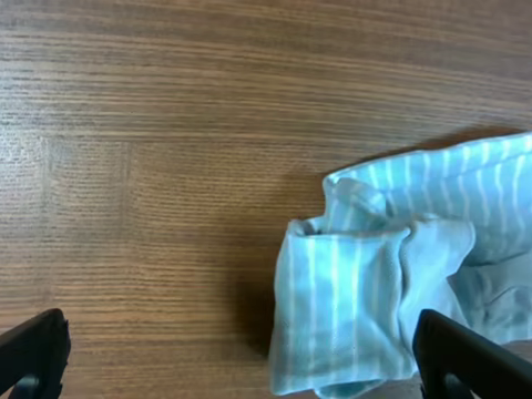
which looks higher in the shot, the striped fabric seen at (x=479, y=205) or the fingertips the striped fabric seen at (x=479, y=205)
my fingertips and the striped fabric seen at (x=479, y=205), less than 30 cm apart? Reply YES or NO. YES
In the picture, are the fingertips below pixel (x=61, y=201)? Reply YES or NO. YES
